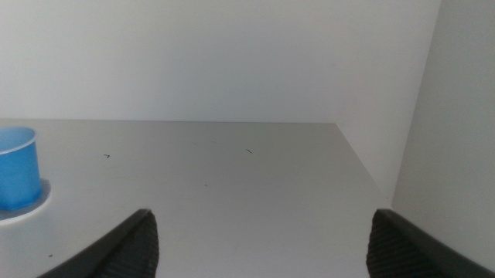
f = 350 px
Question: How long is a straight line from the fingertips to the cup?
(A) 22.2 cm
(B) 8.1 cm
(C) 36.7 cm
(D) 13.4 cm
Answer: (C) 36.7 cm

